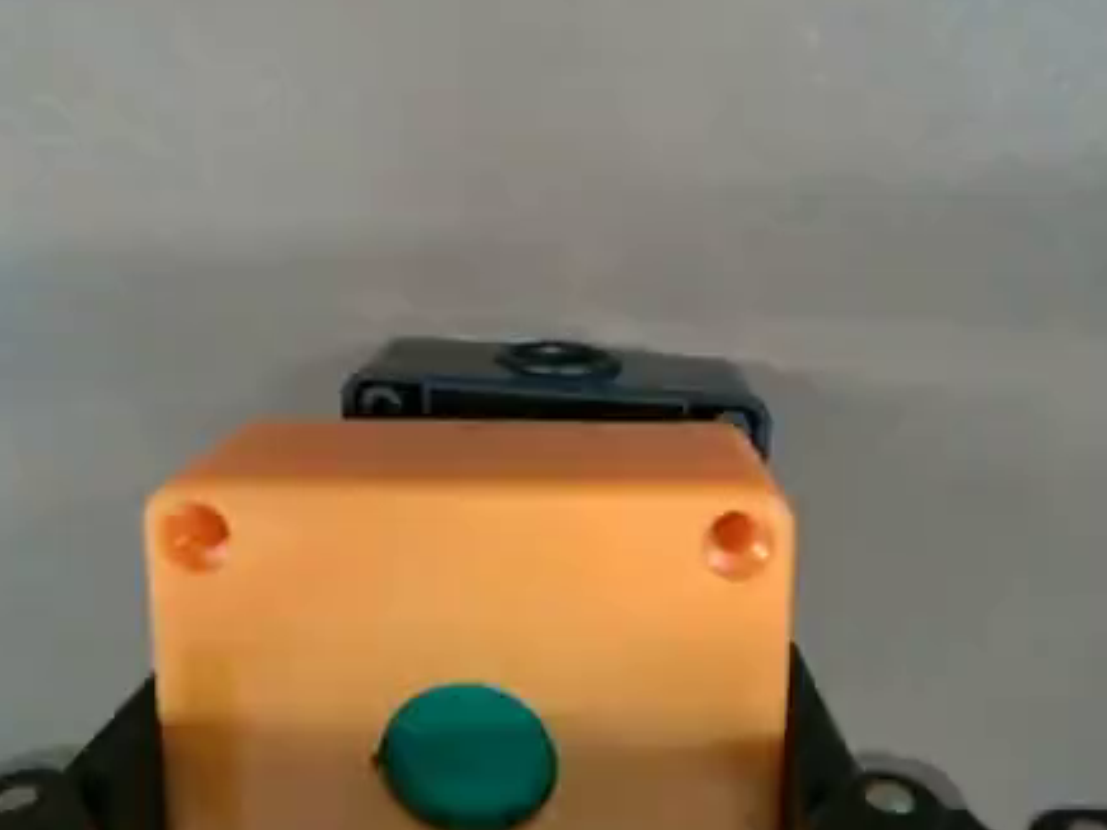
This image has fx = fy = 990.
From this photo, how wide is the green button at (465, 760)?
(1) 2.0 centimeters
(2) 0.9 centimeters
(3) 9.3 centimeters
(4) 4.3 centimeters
1
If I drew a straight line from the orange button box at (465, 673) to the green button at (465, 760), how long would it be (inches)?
0.4 inches
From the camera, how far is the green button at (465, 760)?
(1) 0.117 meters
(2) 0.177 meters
1
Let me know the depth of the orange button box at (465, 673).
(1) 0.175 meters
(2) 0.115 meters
2
